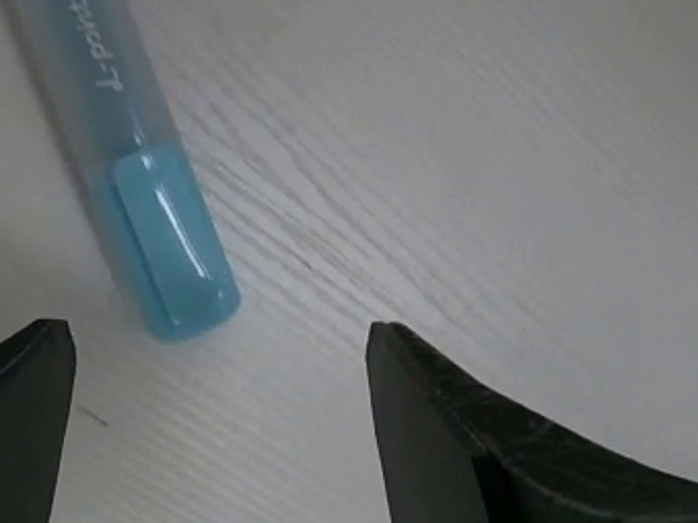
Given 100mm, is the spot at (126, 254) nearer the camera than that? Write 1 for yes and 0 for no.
0

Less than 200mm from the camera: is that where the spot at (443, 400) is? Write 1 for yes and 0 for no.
1

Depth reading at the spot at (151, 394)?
194mm

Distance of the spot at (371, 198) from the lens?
213mm

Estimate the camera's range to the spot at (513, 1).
225mm

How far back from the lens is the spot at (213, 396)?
201mm

